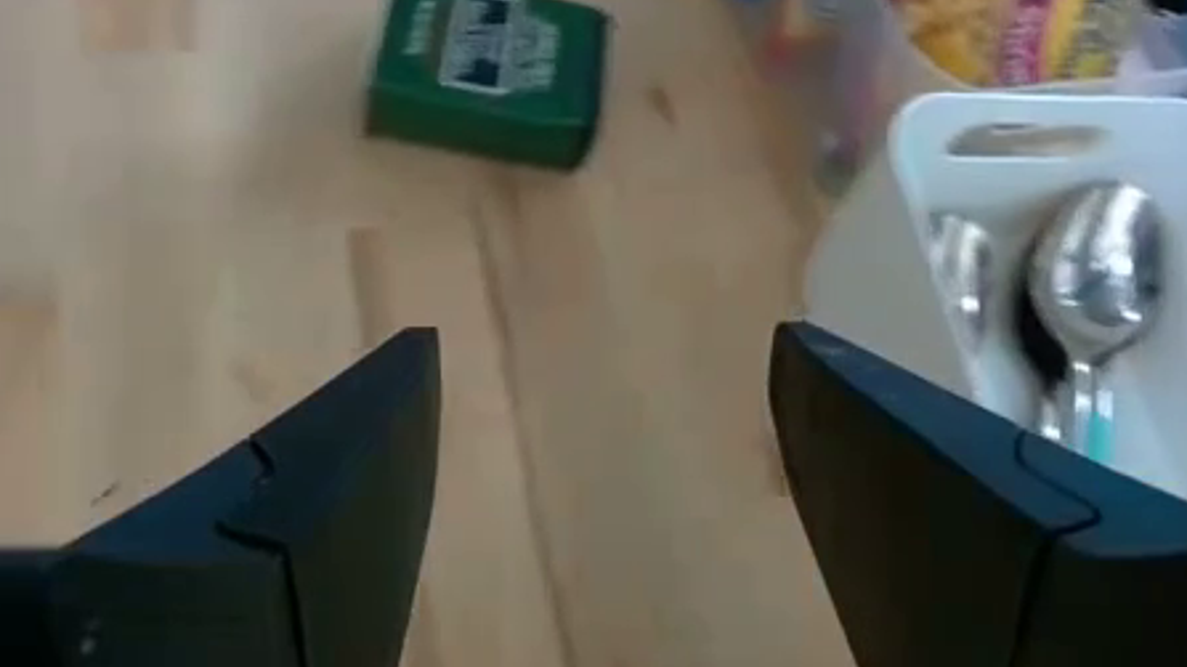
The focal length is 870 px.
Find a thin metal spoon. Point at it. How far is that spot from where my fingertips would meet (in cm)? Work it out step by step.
Where the fingertips would meet: at (626, 375), depth ≈ 10.9 cm
Thin metal spoon: at (1098, 256), depth ≈ 28.9 cm
Ahead = object depth - fingertip depth = 28.9 - 10.9 = 18.0 cm
Right of the fingertips ≈ 17.7 cm
Down from the fingertips ≈ -0.9 cm
Total distance = sqrt(ahead^2 + right^2 + down^2) = sqrt(18.0^2 + 17.7^2 + (-0.9)^2) = 25.3 cm
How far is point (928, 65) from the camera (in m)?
0.26
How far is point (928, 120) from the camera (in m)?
0.26
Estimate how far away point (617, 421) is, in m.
0.28
